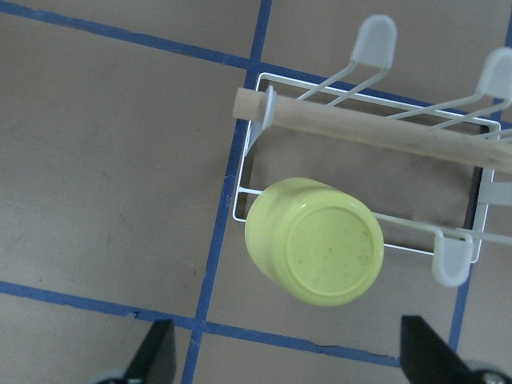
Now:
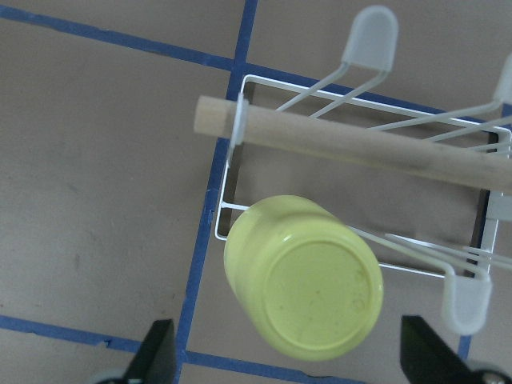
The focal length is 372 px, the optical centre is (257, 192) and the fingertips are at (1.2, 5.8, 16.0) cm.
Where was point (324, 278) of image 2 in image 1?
[335, 237]
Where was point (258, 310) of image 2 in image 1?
[282, 264]
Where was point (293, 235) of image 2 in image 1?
[310, 203]
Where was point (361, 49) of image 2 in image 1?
[366, 50]
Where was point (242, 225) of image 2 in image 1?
[263, 200]
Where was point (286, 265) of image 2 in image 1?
[304, 227]
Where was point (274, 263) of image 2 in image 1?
[294, 226]
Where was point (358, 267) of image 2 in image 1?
[363, 229]
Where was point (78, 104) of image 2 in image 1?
[110, 99]
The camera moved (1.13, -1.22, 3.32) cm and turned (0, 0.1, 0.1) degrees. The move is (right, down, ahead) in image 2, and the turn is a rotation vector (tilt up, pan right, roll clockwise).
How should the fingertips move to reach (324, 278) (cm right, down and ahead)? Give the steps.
In image 1: (335, 237)
Lens distortion: small
Without the rotation = (335, 237) rotated by (0, -0.1, -0.1) degrees = (334, 237)
Disparity in y = 237 - 278 = -41 px
Pixels from centre = 237 - 192 = 45 px
Depth = (focal length * move down - pixels from centre * move ahead) / disparity = (372 * (-1.22) - 45 * 3.32) / (-41) = (-453.84 - 149.4) / (-41) = -603.24 / (-41) = 14.7 cm
Right of the camera = (x - centre x) * depth / focal length = (324 - 257) * 14.7 / 372 = 2.6 cm
Down from the camera = (y - centre y) * depth / focal length = (278 - 192) * 14.7 / 372 = 3.4 cm
Offset = (right, down, depth) - fingertips = (2.6, 3.4, 14.7) - (1.2, 5.8, 16.0) = (1.4, -2.4, -1.3) cm
Would closing now pinch that exact spot? no
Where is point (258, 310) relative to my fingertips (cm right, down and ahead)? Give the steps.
In image 1: (282, 264)
Lens distortion: small
Without the rotation = (282, 264) rotated by (0, -0.1, -0.1) degrees = (281, 264)
Disparity in y = 264 - 310 = -46 px
Pixels from centre = 264 - 192 = 72 px
Depth = (focal length * move down - pixels from centre * move ahead) / disparity = (372 * (-1.22) - 72 * 3.32) / (-46) = (-453.84 - 239.04) / (-46) = -692.88 / (-46) = 15.1 cm
Right of the camera = (x - centre x) * depth / focal length = (258 - 257) * 15.1 / 372 = 0.0 cm
Down from the camera = (y - centre y) * depth / focal length = (310 - 192) * 15.1 / 372 = 4.8 cm
Offset = (right, down, depth) - fingertips = (0.0, 4.8, 15.1) - (1.2, 5.8, 16.0) = (-1.2, -1.0, -0.9) cm
Would closing now pinch that exact spot? maybe
